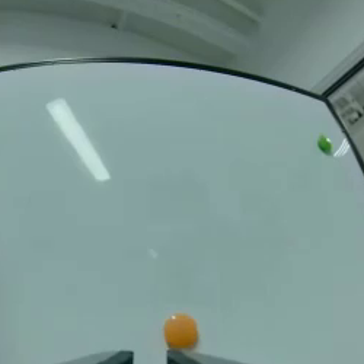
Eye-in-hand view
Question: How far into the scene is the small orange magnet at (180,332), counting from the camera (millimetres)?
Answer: Looking through the camera, the small orange magnet at (180,332) is about 160 millimetres away.

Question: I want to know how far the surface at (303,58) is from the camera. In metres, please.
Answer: In this image, the depth of the surface at (303,58) is roughly 1.309 metres.

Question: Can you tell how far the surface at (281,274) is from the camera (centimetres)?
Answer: The surface at (281,274) lies at roughly 21.8 centimetres from the camera.

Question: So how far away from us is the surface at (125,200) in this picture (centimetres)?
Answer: The surface at (125,200) appears at a camera distance of 22.5 centimetres.

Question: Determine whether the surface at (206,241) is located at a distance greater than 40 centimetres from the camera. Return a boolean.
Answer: False

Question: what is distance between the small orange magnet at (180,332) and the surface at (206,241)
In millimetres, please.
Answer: The direct distance between the small orange magnet at (180,332) and the surface at (206,241) works out to 94 millimetres.

